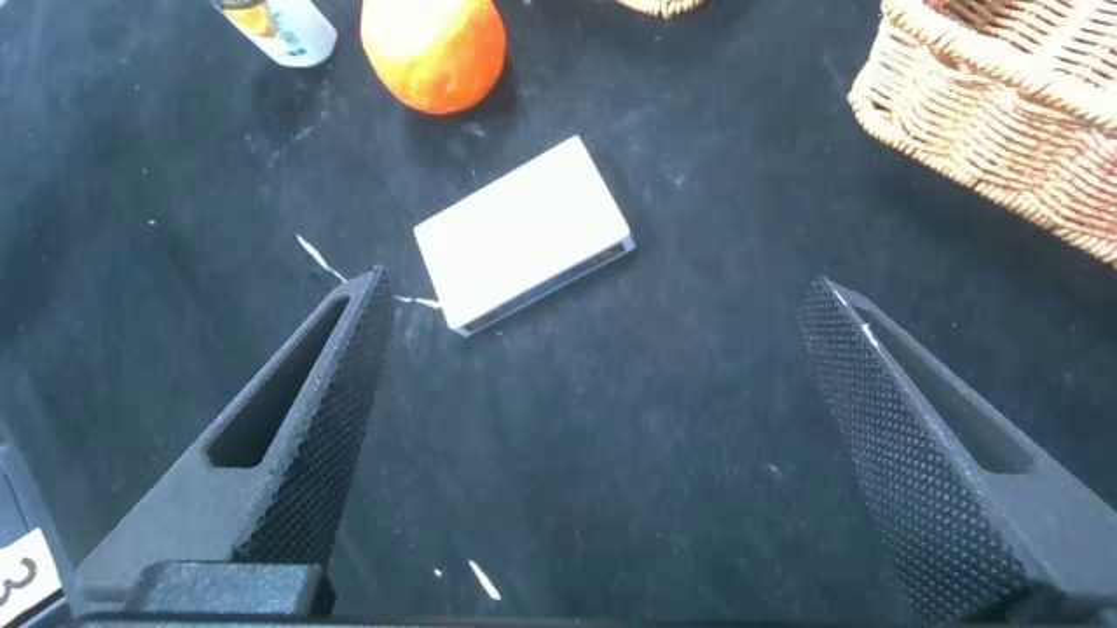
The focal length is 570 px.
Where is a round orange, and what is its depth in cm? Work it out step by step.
Location: (437, 40)
Edges: (369, 57), (503, 57)
Size in pixels = 503 - 369 = 134 px
Actual size ≈ 6.9 cm
Depth = focal length × actual size / size in pixels = 570 × 6.9 / 134 = 29.4 cm
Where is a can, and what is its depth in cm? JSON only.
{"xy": [285, 25], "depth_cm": 34.9}
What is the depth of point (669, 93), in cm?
29.2
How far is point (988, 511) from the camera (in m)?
0.07
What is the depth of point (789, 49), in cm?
27.8
